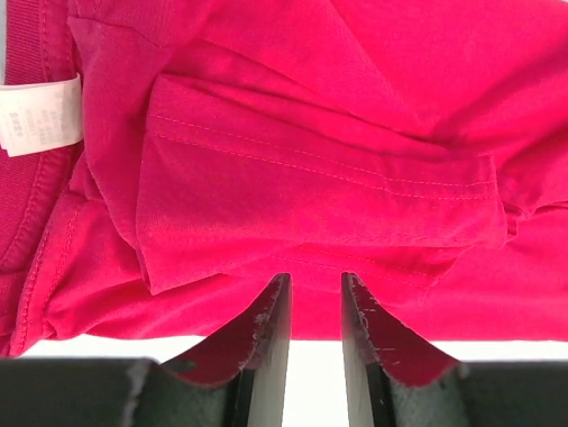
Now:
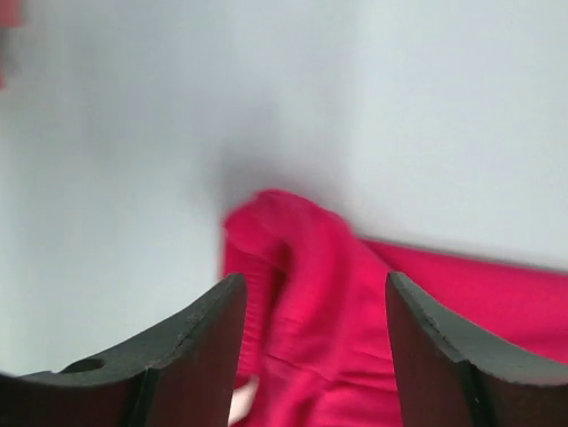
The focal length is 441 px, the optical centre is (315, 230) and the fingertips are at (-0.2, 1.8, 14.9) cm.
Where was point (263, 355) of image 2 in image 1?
[67, 19]
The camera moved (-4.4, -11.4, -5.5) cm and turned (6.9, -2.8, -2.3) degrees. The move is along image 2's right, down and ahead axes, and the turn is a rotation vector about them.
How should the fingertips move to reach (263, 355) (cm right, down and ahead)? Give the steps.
Match in image 1: (67, 19)
Lens distortion: small
With the camera's turn undone = (67, 19) rotated by (-6.9, 2.8, 2.3) degrees = (113, 77)
Parallax in y = 77 - 355 = -278 px
Pixels from centre = 77 - 230 = -153 px
Depth = (focal length * move down - pixels from centre * move ahead) / parallax = (441 * (-11.4) - (-153) * (-5.5)) / (-278) = (-5027.4 - 841.5) / (-278) = -5868.9 / (-278) = 21.1 cm
Right of the camera = (x - centre x) * depth / focal length = (263 - 315) * 21.1 / 441 = -2.5 cm
Down from the camera = (y - centre y) * depth / focal length = (355 - 230) * 21.1 / 441 = 6.0 cm
From the fingertips = (right, down, depth) - fingertips = (-2.5, 6.0, 21.1) - (-0.2, 1.8, 14.9) = (-2.3, 4.2, 6.2) cm
Between the fingers? no
